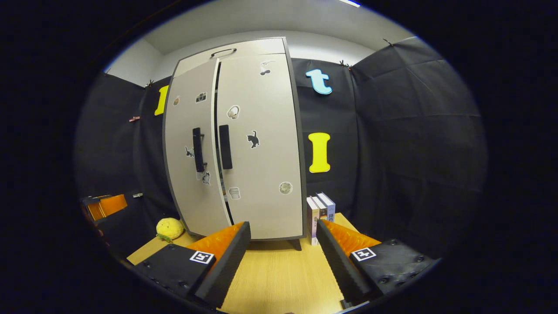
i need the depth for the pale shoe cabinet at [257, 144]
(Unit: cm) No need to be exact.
40
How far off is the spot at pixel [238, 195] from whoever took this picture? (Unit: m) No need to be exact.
0.41
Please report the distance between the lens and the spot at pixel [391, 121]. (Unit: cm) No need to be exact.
60
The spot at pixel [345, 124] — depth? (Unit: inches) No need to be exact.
36
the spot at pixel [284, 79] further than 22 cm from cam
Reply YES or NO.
YES
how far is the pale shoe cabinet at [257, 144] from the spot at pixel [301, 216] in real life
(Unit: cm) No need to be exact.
32
